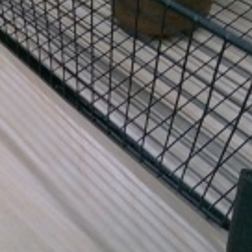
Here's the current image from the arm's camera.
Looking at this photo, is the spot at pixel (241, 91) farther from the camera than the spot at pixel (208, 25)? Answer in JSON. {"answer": true}
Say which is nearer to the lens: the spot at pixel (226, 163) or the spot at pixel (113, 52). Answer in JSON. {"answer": "spot at pixel (226, 163)"}
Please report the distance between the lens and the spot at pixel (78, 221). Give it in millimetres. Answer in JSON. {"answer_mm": 211}
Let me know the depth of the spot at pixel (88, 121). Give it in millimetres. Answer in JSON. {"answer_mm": 252}
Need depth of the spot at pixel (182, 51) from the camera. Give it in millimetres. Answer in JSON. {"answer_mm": 288}
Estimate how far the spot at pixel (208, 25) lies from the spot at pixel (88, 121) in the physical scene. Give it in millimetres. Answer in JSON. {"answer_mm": 121}
